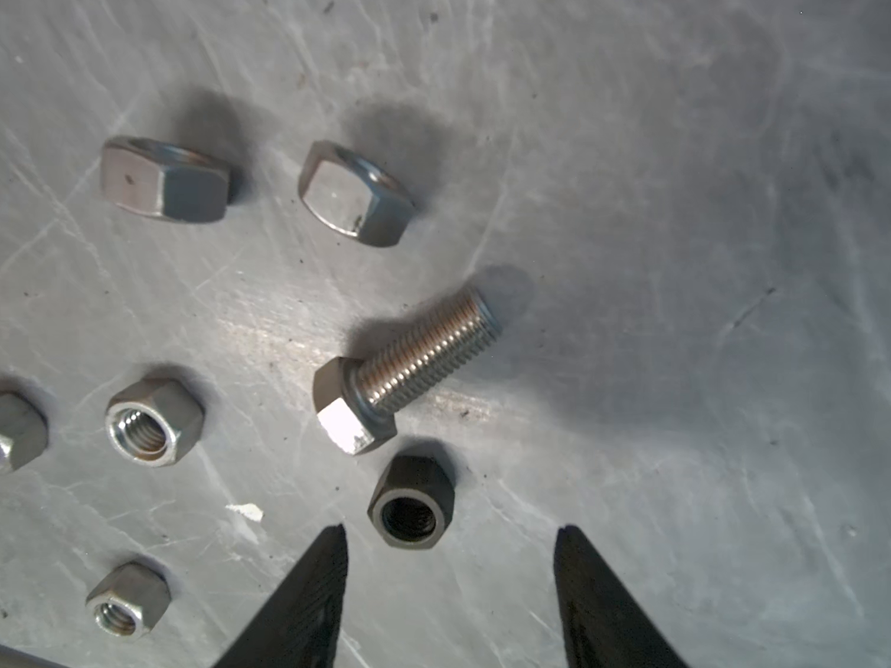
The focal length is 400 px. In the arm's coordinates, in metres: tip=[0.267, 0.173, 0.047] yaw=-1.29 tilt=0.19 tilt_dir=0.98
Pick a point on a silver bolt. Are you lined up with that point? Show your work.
Silver bolt: at (362, 391)
Spot straight below the gripper: (458, 452)
Offset right in the picture ≈ -0.023 m
Offset up in the picture ≈ 0.028 m
Picture right, in the arm's axes = (cos(yaw), sin(yaw)) = (cos(-1.29), sin(-1.29)) = (0.277, -0.961)
Picture up, in the arm's axes = (-sin(yaw), cos(yaw)) = (0.961, 0.277)
Move = offset right × picture right + offset up × picture up = -0.023 × (0.277, -0.961) + 0.028 × (0.961, 0.277) = (0.021, 0.030) m
Target = tip + move = (0.267, 0.173) + (0.021, 0.030) = (0.288, 0.203) m
Length of the move = √(0.021² + 0.030²) = 0.037 m
Lined up (within 0.02 m)? 0.037 ≥ 0.02, so no
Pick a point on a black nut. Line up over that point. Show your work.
Black nut: at (417, 472)
Spot straight below the gripper: (458, 452)
Offset right in the picture ≈ -0.011 m
Offset up in the picture ≈ -0.002 m
Picture right, in the arm's axes = (cos(yaw), sin(yaw)) = (cos(-1.29), sin(-1.29)) = (0.277, -0.961)
Picture up, in the arm's axes = (-sin(yaw), cos(yaw)) = (0.961, 0.277)
Move = offset right × picture right + offset up × picture up = -0.011 × (0.277, -0.961) + (-0.002) × (0.961, 0.277) = (-0.005, 0.010) m
Target = tip + move = (0.267, 0.173) + (-0.005, 0.010) = (0.262, 0.183) m
Length of the move = √((-0.005)² + 0.010²) = 0.011 m
Lined up before moving (within 0.02 m)? 0.011 < 0.02, so yes
